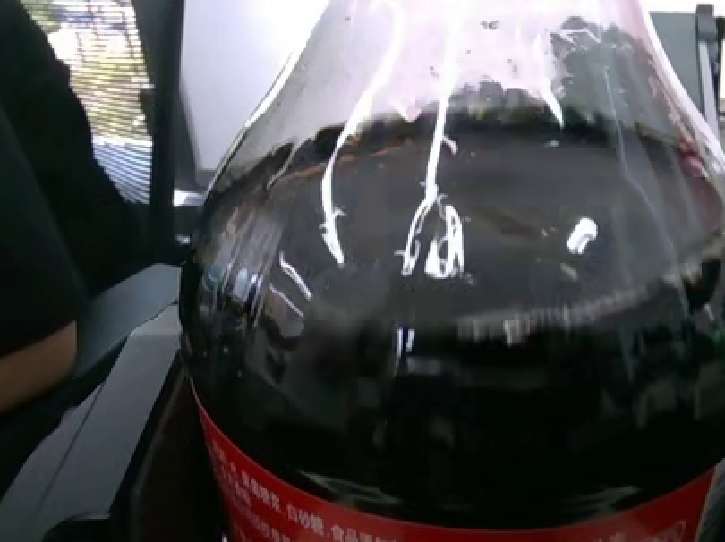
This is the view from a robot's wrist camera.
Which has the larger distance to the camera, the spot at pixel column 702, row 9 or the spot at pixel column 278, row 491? spot at pixel column 702, row 9
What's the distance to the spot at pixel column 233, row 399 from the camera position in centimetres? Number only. 6.2
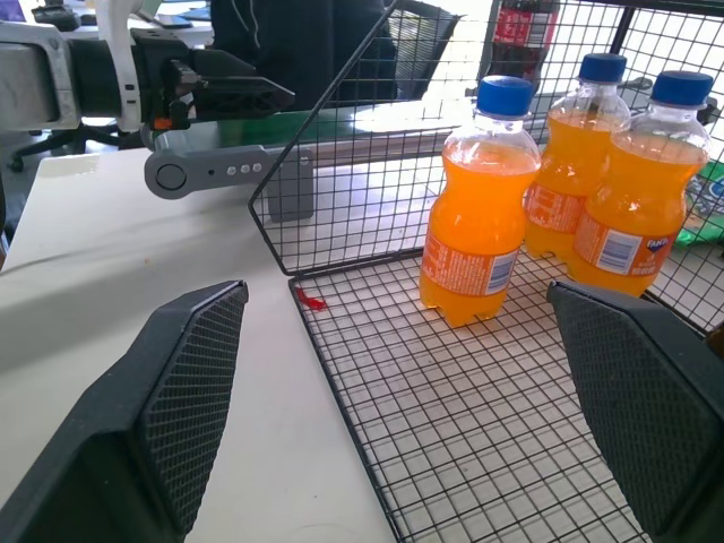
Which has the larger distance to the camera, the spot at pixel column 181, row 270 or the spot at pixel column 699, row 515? spot at pixel column 181, row 270
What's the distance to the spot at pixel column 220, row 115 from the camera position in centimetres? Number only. 33.4
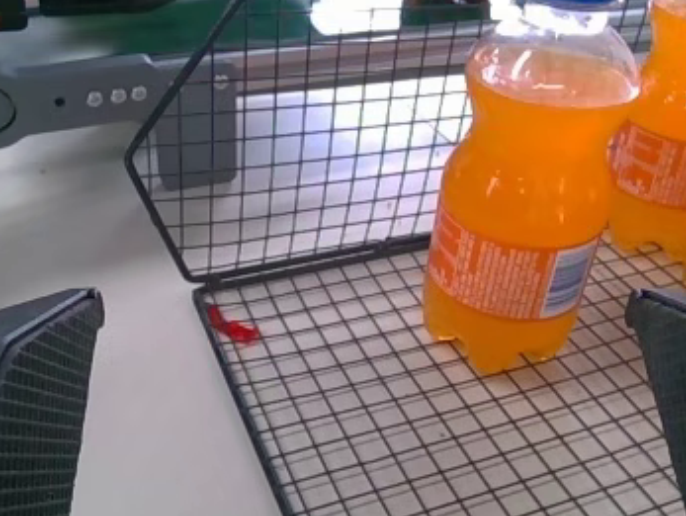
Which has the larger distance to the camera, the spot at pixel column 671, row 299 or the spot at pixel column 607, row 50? spot at pixel column 607, row 50
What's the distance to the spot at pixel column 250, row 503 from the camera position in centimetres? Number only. 25.7
